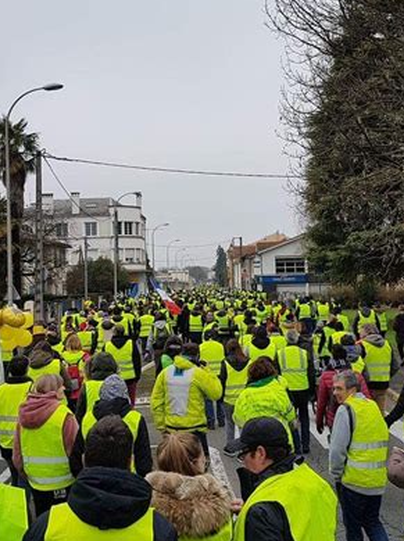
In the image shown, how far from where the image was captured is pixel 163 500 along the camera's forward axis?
3105 mm

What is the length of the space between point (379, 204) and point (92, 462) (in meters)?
12.5

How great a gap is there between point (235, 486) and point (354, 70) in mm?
9925

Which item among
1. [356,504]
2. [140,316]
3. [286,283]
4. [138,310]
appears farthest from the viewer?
[286,283]

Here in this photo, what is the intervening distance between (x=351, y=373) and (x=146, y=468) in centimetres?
181

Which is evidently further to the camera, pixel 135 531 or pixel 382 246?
pixel 382 246

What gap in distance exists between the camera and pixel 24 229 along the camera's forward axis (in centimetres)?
3828

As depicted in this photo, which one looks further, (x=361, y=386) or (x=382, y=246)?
(x=382, y=246)

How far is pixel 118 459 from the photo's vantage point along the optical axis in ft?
9.81

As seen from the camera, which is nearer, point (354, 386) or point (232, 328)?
point (354, 386)

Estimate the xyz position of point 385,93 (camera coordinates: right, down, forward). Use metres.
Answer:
(3.81, -3.68, 14.30)

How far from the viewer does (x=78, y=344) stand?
420 inches

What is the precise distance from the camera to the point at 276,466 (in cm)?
329

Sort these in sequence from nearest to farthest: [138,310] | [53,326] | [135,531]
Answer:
[135,531], [53,326], [138,310]

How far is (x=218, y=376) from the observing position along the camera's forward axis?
1008 cm

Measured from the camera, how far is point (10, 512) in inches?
121

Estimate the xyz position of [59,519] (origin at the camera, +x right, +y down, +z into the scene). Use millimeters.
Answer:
(-545, 947, 2717)

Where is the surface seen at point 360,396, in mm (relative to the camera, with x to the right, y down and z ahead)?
(1294, 1023, 5753)

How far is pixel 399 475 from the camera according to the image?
173 inches

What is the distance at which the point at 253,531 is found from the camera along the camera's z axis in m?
3.07

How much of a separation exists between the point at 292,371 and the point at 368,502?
13.1 feet

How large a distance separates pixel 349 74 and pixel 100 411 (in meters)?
11.7

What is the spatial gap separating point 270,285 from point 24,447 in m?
56.1
